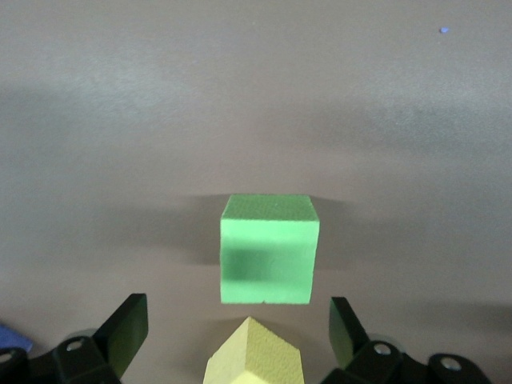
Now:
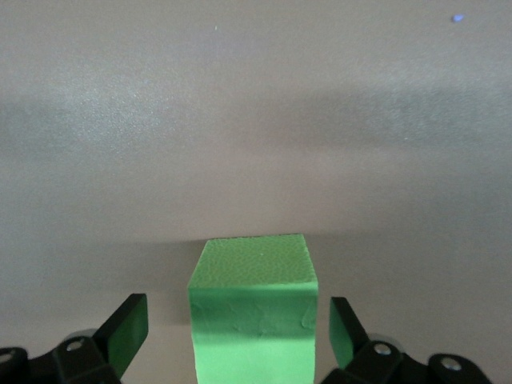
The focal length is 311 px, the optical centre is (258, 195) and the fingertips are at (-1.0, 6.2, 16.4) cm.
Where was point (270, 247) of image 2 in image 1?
[282, 201]
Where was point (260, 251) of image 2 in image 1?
[274, 203]
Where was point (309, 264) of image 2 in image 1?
[313, 212]
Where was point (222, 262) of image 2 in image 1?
[245, 208]
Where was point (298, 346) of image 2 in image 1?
[299, 271]
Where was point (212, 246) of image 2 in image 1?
[235, 198]
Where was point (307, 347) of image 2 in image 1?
[306, 273]
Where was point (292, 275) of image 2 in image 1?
[299, 217]
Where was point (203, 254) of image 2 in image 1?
[229, 203]
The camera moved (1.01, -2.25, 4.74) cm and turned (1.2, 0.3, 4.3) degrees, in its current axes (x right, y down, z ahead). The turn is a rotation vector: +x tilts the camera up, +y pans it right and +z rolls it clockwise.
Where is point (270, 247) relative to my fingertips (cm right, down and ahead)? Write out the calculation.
Same point in image 1: (282, 201)
Lens distortion: small
Corrected for the turn = (282, 201) rotated by (-1.2, -0.3, -4.3) degrees = (281, 206)
Shift in y = 206 - 247 = -41 px
Pixels from centre = 206 - 195 = 11 px
Depth = (focal length * move down - pixels from centre * move ahead) / shift = (311 * (-2.25) - 11 * 4.74) / (-41) = (-699.75 - 52.14) / (-41) = -751.89 / (-41) = 18.3 cm
Right of the camera = (x - centre x) * depth / focal length = (270 - 258) * 18.3 / 311 = 0.7 cm
Down from the camera = (y - centre y) * depth / focal length = (247 - 195) * 18.3 / 311 = 3.1 cm
From the fingertips = (right, down, depth) - fingertips = (0.7, 3.1, 18.3) - (-1.0, 6.2, 16.4) = (1.7, -3.1, 1.9) cm
Between the fingers? no
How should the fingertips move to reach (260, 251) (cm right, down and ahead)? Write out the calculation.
Same point in image 1: (274, 203)
Lens distortion: small
Corrected for the turn = (274, 203) rotated by (-1.2, -0.3, -4.3) degrees = (273, 208)
Shift in y = 208 - 251 = -43 px
Pixels from centre = 208 - 195 = 13 px
Depth = (focal length * move down - pixels from centre * move ahead) / shift = (311 * (-2.25) - 13 * 4.74) / (-43) = (-699.75 - 61.62) / (-43) = -761.37 / (-43) = 17.7 cm
Right of the camera = (x - centre x) * depth / focal length = (260 - 258) * 17.7 / 311 = 0.1 cm
Down from the camera = (y - centre y) * depth / focal length = (251 - 195) * 17.7 / 311 = 3.2 cm
From the fingertips = (right, down, depth) - fingertips = (0.1, 3.2, 17.7) - (-1.0, 6.2, 16.4) = (1.1, -3.0, 1.3) cm
Between the fingers? no
